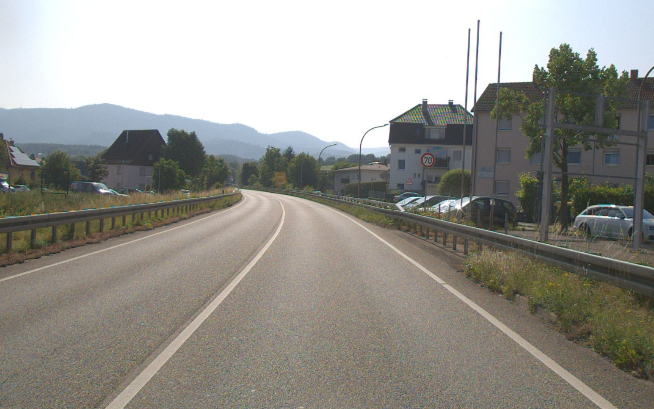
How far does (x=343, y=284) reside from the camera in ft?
36.3

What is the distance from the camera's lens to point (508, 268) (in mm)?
10879

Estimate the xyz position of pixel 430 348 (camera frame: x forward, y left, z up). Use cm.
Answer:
(661, -100, -132)

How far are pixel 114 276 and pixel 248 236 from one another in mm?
9999

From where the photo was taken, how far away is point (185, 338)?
7013 mm

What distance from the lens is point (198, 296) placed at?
9.80m

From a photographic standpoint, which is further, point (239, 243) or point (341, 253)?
point (239, 243)

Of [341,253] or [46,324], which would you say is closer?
[46,324]

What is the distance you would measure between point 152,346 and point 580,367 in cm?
394

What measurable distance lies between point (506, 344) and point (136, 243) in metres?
14.0

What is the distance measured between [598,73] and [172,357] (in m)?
27.1

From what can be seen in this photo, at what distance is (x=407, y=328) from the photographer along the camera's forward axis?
7.50 metres

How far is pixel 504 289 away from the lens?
10177mm

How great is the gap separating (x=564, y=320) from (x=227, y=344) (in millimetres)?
3744

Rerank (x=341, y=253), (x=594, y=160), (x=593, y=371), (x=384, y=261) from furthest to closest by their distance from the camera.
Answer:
(x=594, y=160)
(x=341, y=253)
(x=384, y=261)
(x=593, y=371)

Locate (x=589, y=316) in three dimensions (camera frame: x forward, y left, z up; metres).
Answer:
(7.33, -2.83, -1.15)

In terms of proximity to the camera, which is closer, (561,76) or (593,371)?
(593,371)

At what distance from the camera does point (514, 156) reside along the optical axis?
56.8 metres

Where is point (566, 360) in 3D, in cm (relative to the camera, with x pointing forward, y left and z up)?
(619, -218, -135)

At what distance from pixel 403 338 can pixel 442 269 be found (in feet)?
20.6

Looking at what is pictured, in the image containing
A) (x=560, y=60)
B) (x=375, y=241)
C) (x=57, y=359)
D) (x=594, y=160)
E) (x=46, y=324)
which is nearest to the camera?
(x=57, y=359)

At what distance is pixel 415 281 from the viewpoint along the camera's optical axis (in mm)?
11494

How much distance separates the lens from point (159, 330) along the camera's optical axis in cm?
741
